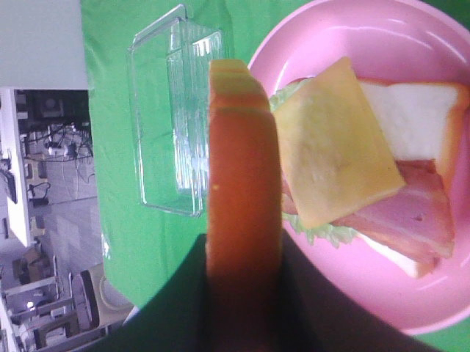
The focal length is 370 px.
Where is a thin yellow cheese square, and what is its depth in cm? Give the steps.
Location: (338, 165)
Opposite edges: (301, 86), (356, 210)
Size in the image = √((356 − 301)² + (210 − 86)²) = 136 px
Physical size ≈ 9.3 cm
Distance from the camera = focal length × physical size ÷ size in the image = 370 × 9.3 ÷ 136 = 25.3 cm
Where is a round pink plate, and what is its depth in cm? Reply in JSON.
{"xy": [404, 40], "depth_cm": 21.8}
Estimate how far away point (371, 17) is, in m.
0.23
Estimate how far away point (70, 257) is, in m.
4.01
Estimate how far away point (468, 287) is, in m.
0.19
